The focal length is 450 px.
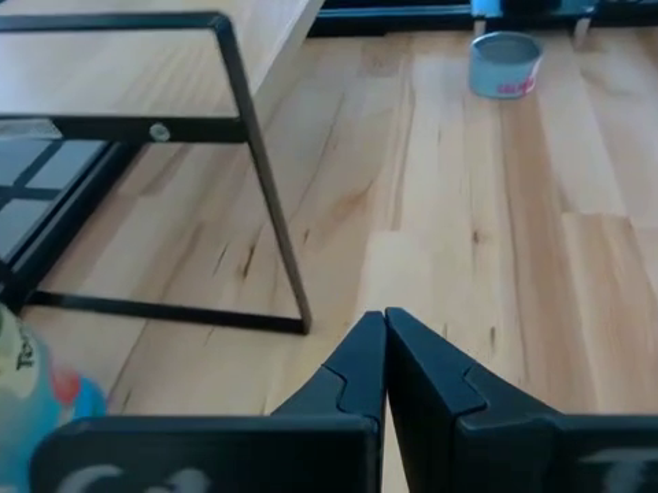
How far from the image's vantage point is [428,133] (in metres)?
0.382

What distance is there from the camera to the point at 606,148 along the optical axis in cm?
34.4

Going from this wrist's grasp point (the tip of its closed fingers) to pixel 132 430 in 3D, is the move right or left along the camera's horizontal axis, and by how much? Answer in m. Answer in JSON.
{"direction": "left", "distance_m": 0.029}

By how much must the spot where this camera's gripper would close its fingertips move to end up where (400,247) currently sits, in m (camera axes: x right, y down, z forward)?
(0.036, -0.020, 0.191)

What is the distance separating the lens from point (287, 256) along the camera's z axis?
21.5 centimetres

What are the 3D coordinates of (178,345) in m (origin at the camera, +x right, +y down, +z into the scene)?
(-0.090, 0.060, 0.269)

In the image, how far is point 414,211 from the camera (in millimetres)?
321

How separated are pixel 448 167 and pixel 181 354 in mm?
237

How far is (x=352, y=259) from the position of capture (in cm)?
29.8

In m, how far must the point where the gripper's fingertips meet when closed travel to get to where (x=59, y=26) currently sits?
0.146

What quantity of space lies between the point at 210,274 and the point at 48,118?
0.149m

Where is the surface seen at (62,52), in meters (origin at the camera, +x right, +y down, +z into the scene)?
(-0.126, -0.092, 0.212)

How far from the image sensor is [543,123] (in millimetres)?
373

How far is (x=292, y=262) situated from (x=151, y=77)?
4.06 inches

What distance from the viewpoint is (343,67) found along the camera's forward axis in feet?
1.555

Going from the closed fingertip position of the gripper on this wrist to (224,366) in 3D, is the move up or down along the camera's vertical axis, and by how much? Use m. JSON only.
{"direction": "down", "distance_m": 0.049}

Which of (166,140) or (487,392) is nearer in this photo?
(487,392)

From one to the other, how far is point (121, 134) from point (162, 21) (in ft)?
0.162

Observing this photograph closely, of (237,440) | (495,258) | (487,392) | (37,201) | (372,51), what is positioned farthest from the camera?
(372,51)

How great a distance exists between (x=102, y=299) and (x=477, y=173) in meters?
0.285

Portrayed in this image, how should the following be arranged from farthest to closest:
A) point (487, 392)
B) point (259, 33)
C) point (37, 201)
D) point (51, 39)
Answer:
1. point (37, 201)
2. point (51, 39)
3. point (259, 33)
4. point (487, 392)

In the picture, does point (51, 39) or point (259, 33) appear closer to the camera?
point (259, 33)

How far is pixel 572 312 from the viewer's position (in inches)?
9.97

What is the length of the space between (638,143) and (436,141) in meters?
0.157

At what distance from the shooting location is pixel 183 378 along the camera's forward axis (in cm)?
25.4

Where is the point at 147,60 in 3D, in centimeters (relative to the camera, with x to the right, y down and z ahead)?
(-7.9, -8.1, 19.5)
